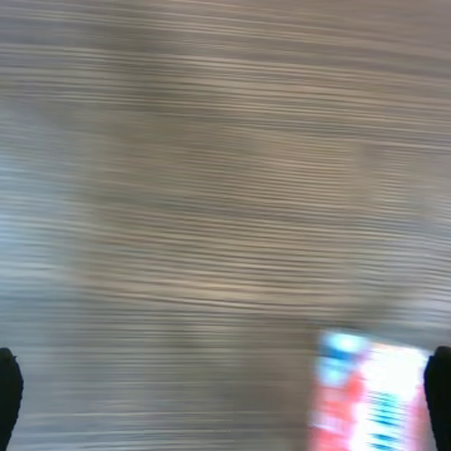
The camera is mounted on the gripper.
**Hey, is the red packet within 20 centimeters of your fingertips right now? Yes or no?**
yes

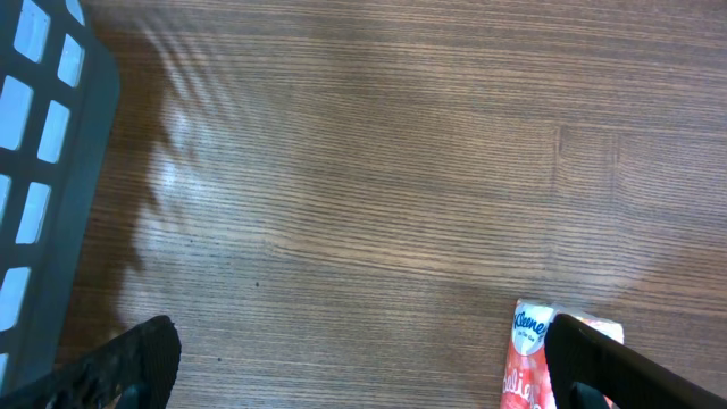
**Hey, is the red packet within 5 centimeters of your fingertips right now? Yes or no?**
no

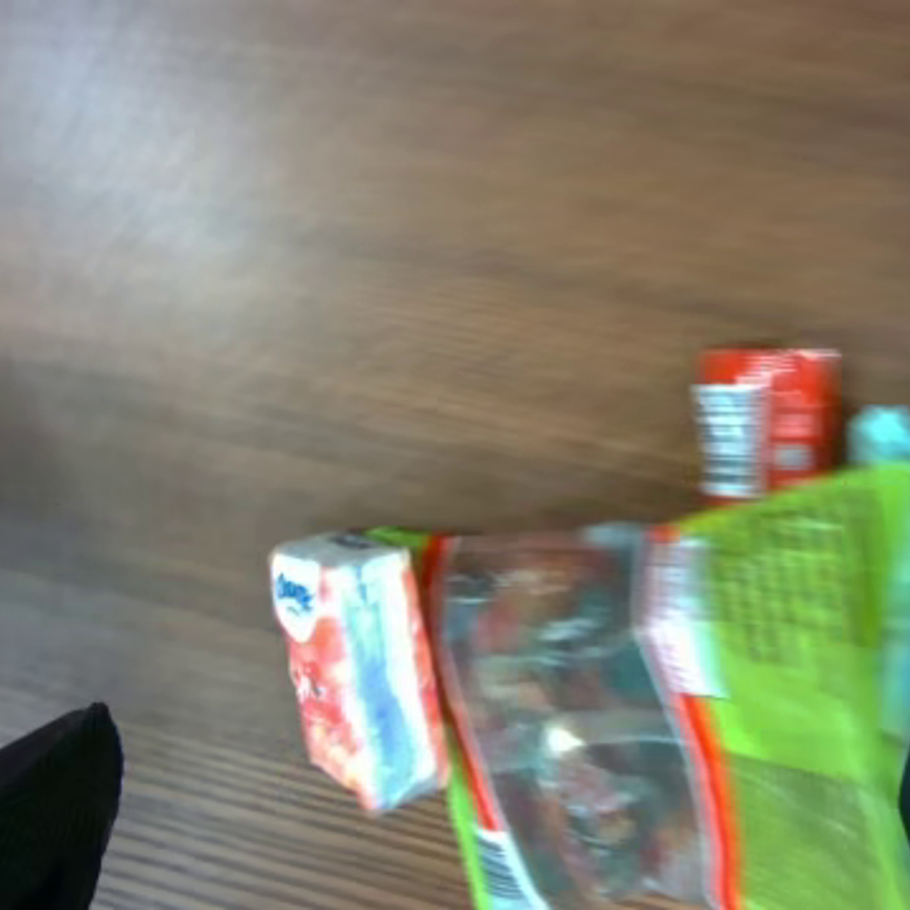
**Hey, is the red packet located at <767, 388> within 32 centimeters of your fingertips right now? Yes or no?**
yes

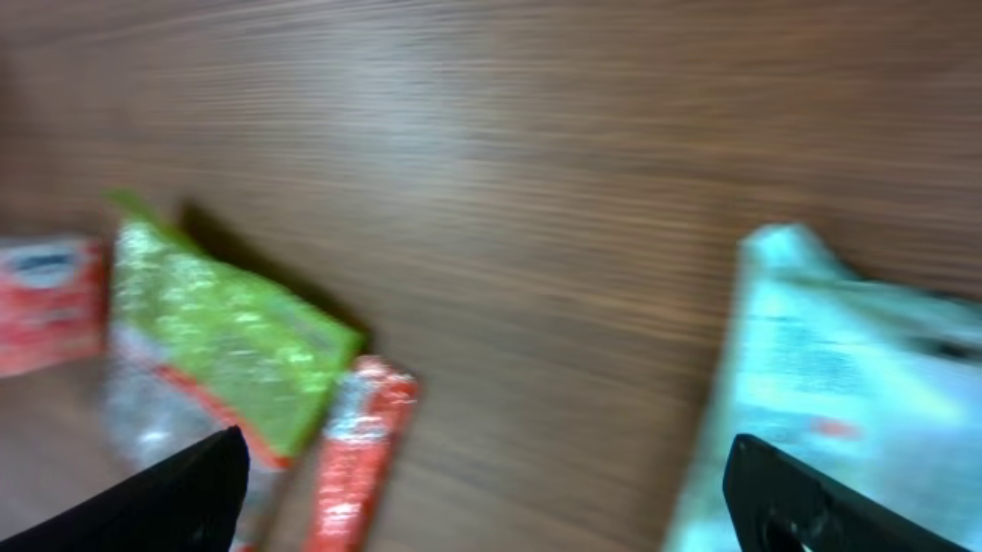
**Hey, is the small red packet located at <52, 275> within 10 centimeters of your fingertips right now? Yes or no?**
no

